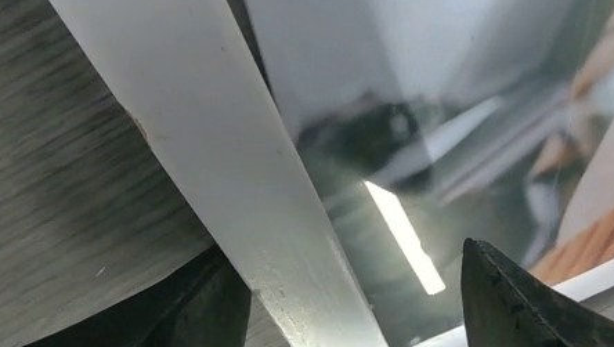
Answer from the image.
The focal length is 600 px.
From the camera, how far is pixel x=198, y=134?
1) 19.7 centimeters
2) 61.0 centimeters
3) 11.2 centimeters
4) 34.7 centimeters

3

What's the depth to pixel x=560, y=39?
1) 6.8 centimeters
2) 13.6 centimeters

2

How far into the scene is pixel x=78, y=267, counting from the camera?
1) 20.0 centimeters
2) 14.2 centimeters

2

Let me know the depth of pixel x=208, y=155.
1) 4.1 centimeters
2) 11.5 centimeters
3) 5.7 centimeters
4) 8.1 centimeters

2

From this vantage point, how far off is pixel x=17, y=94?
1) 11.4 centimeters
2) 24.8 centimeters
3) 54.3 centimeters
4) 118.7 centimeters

1

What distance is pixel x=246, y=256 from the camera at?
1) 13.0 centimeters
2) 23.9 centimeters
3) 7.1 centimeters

1

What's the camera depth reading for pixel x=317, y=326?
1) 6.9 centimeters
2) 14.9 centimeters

2

